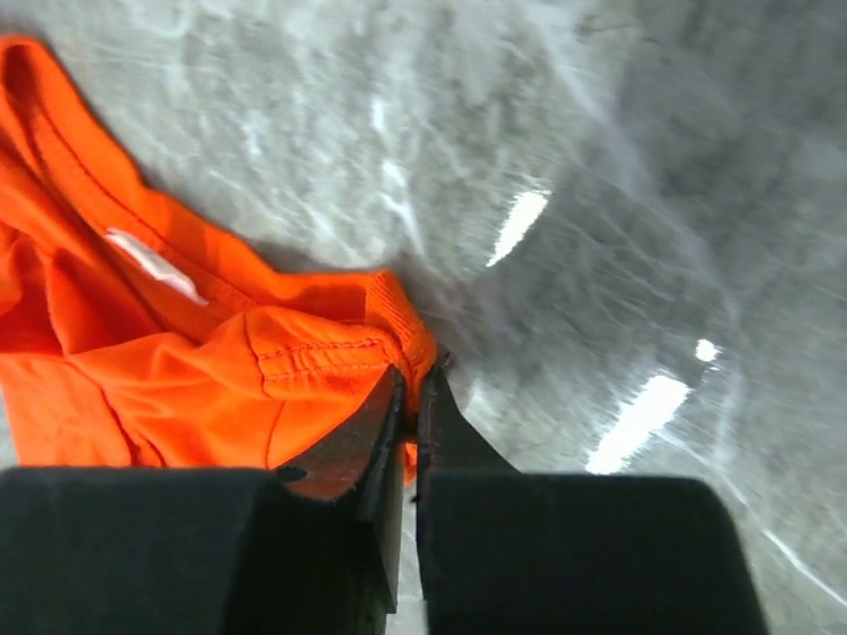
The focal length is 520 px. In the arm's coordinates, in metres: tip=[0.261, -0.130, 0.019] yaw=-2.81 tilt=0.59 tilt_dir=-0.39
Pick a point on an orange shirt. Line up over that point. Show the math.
Orange shirt: at (127, 369)
Going straight down, the gripper lands at: (432, 361)
Error right in the image ≈ -0.110 m
Error up in the image ≈ -0.019 m
Image right, in the arm's axes = (cos(yaw), sin(yaw)) = (cos(-2.81), sin(-2.81)) = (-0.946, -0.326)
Image up, in the arm's axes = (-sin(yaw), cos(yaw)) = (0.326, -0.946)
Move = error right · image right + error up · image up = -0.110 · (-0.946, -0.326) + (-0.019) · (0.326, -0.946) = (0.098, 0.054) m
Goal = tip + move = (0.261, -0.130) + (0.098, 0.054) = (0.359, -0.076) m
Length of the move = √(0.098² + 0.054²) = 0.112 m
Lined up already (within 0.02 m)? 0.112 ≥ 0.02, so no
